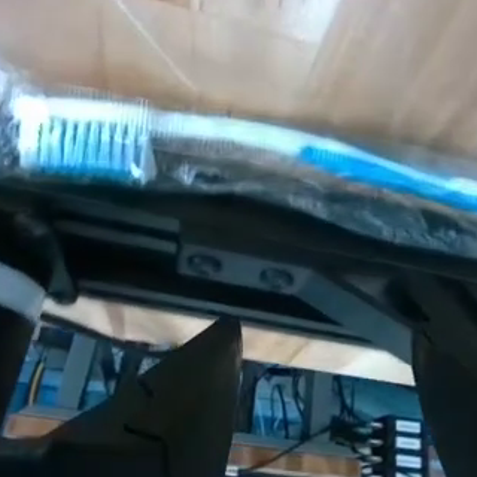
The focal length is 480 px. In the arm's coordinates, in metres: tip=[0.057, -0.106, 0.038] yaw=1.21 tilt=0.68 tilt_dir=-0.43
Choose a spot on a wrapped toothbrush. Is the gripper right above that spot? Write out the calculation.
Wrapped toothbrush: pixel (324, 170)
Spot straight below the gripper: (328, 236)
Error right in the picture ≈ -0.002 m
Error up in the picture ≈ 0.015 m
Picture right, in the arm's axes = (cos(yaw), sin(yaw)) = (cos(1.21), sin(1.21)) = (0.353, 0.936)
Picture up, in the arm's axes = (-sin(yaw), cos(yaw)) = (-0.936, 0.353)
Move = error right × picture right + error up × picture up = -0.002 × (0.353, 0.936) + 0.015 × (-0.936, 0.353) = (-0.015, 0.003) m
New position = tip + move = (0.057, -0.106) + (-0.015, 0.003) = (0.042, -0.103) m
Length of the move = √((-0.015)² + 0.003²) = 0.015 m
Lined up (within 0.02 m)? 0.015 < 0.02, so yes
